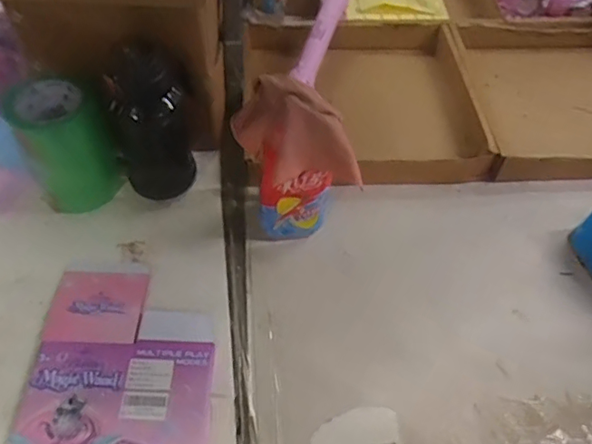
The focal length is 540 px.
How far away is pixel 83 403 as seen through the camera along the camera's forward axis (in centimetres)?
59.0

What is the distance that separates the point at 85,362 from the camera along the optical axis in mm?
621

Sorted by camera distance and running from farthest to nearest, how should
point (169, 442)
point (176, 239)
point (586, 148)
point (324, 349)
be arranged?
point (586, 148), point (176, 239), point (324, 349), point (169, 442)

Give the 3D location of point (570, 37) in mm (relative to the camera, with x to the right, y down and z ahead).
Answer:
(527, -354, 1036)

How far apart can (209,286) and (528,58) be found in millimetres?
781

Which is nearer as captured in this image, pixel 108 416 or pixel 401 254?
pixel 108 416

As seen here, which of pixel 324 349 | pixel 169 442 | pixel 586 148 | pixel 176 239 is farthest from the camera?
pixel 586 148

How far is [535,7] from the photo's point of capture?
3.584ft

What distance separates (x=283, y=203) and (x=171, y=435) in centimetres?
30.2

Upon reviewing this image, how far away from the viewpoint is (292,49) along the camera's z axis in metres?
1.060

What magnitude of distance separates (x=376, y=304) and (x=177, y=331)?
0.848 feet

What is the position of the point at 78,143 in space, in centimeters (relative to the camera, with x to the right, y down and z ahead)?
(-28.5, -10.3, 70.2)

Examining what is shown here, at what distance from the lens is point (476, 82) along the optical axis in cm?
97.2

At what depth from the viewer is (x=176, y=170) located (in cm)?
76.0

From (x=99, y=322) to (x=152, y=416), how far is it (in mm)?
140

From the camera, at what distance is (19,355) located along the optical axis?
24.94 inches

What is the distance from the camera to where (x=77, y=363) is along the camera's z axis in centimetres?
61.9

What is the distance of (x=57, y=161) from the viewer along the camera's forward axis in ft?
2.305

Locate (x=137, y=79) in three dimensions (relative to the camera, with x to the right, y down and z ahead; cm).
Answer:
(-19.2, -17.3, 64.9)

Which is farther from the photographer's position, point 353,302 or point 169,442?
point 353,302

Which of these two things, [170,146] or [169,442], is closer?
[169,442]

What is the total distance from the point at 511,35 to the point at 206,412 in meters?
0.894

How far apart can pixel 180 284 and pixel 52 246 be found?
0.627ft
